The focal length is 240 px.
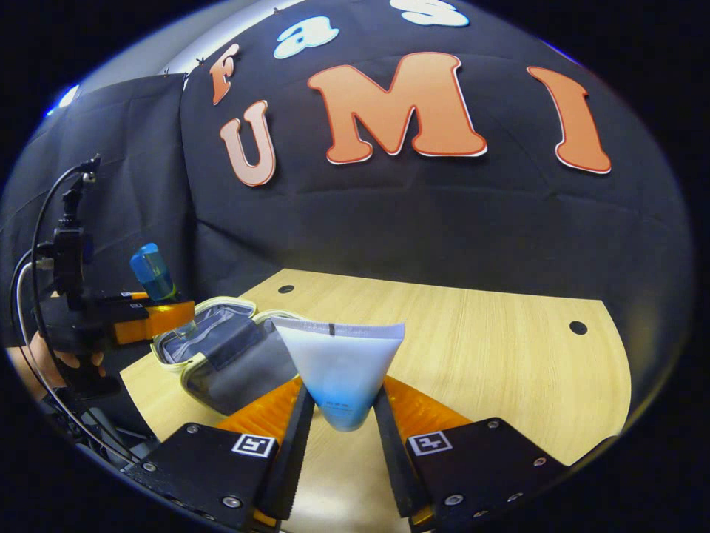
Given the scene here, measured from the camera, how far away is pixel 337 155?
0.506 metres

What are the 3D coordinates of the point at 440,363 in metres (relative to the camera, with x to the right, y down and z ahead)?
(0.162, 0.203, 0.388)

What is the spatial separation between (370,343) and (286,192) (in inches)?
25.50

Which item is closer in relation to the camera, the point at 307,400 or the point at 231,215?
the point at 307,400

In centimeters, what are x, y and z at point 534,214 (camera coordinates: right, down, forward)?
(37.9, -12.6, 38.3)

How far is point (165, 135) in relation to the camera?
595 millimetres

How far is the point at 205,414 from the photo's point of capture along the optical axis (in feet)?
0.965

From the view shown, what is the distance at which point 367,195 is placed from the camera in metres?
0.541

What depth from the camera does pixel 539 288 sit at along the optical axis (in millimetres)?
462

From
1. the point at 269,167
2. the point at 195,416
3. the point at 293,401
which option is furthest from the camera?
the point at 269,167

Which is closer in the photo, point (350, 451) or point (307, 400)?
point (307, 400)

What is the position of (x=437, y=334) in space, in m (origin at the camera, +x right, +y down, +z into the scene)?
(0.177, 0.161, 0.464)

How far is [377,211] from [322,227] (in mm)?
177

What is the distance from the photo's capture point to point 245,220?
0.775 m

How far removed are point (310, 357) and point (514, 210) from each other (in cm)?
50.4

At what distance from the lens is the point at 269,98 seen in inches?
18.46

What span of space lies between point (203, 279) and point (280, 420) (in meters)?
1.132

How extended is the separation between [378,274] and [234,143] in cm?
67.5

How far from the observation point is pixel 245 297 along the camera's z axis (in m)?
0.744

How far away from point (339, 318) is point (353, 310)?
1.79 inches

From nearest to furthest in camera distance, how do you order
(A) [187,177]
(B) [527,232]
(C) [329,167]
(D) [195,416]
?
(D) [195,416]
(B) [527,232]
(C) [329,167]
(A) [187,177]

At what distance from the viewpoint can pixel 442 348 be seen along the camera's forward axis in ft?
1.390

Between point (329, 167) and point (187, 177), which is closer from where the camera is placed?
point (329, 167)
